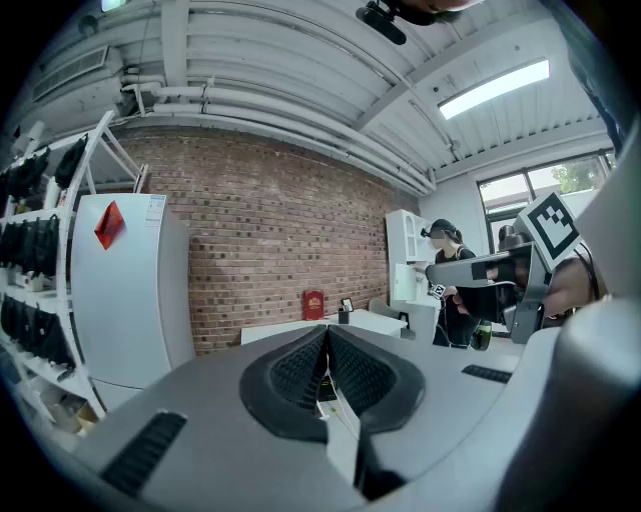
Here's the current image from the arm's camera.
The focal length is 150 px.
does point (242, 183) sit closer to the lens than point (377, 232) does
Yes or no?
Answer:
Yes.
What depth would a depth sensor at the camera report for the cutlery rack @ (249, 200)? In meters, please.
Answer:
I don't see a cutlery rack.
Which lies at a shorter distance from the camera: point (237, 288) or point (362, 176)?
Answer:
Point (237, 288), by the look of it.
